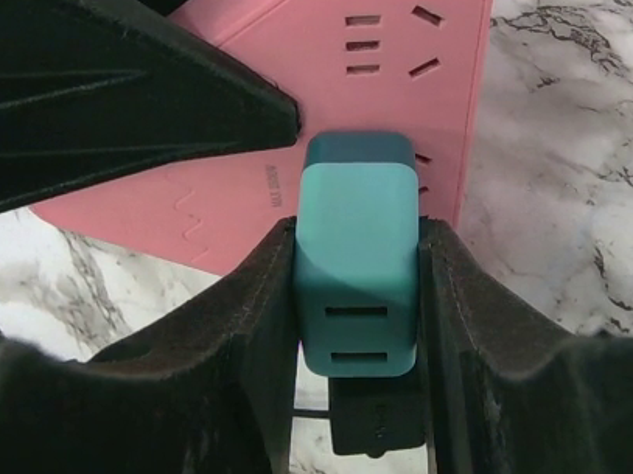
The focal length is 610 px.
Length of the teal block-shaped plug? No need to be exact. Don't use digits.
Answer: six centimetres
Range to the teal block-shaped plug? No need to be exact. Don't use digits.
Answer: thirteen centimetres
